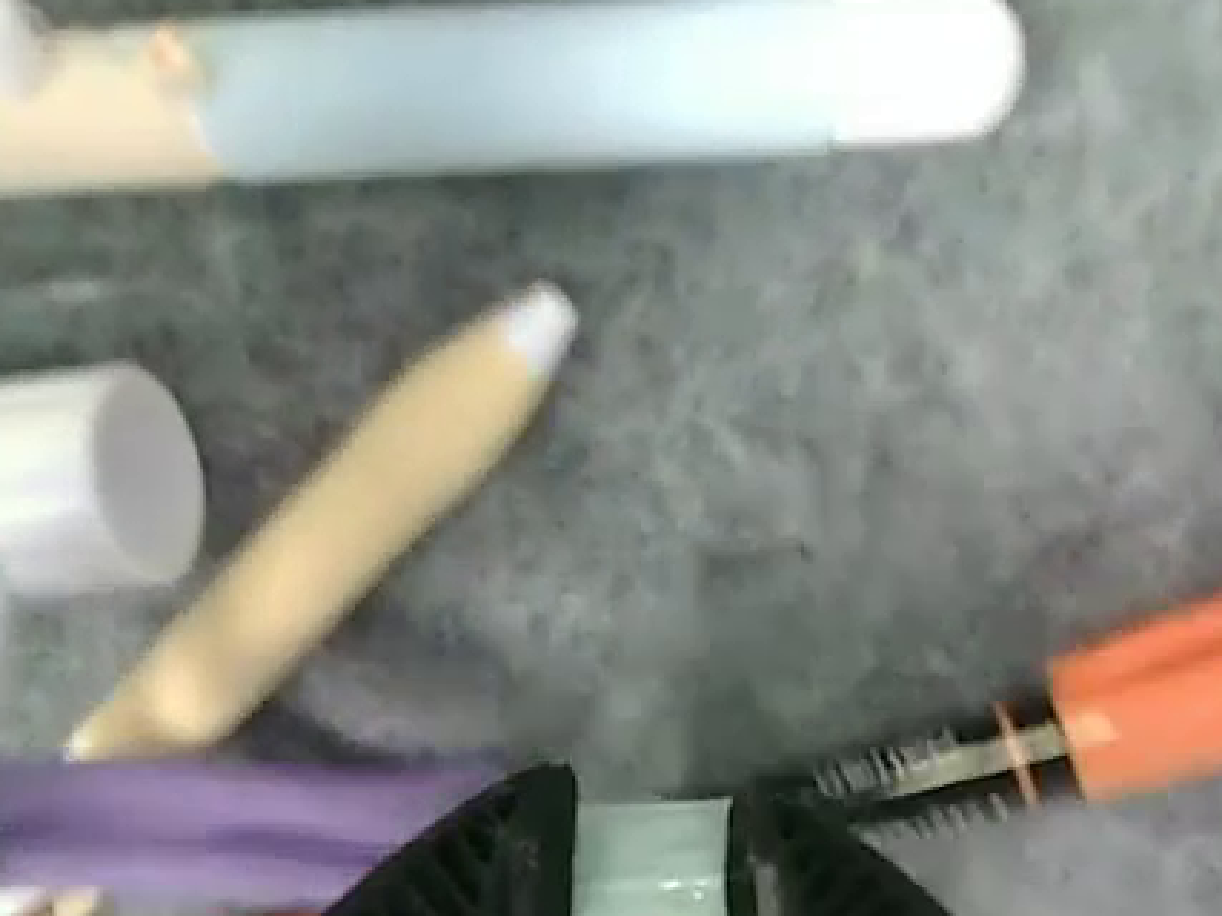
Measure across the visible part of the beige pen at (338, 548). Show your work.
Actual span ≈ 1.2 cm
Edge pixels: (287, 497), (376, 586)
Apparent span = √((376 − 287)² + (586 − 497)²) = 126 px
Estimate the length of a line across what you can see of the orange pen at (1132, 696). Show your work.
Actual span ≈ 1.7 cm
Edge pixels: (1115, 634), (1158, 789)
Apparent span = √((1158 − 1115)² + (789 − 634)²) = 161 px
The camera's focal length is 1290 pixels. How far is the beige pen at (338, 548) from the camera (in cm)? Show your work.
Distance from the camera = focal length × actual span ÷ apparent span = 1290 × 1.2 ÷ 126 = 12.3 cm
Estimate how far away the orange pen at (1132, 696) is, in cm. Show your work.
Distance from the camera = focal length × actual span ÷ apparent span = 1290 × 1.7 ÷ 161 = 13.6 cm
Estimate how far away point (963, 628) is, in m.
0.14
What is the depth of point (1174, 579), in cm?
13.3
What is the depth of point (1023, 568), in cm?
13.3
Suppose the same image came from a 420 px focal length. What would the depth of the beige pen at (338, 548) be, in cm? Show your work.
Distance from the camera = focal length × actual span ÷ apparent span = 420 × 1.2 ÷ 126 = 4.0 cm
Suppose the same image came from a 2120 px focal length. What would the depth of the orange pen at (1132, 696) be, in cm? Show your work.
Distance from the camera = focal length × actual span ÷ apparent span = 2120 × 1.7 ÷ 161 = 22.4 cm
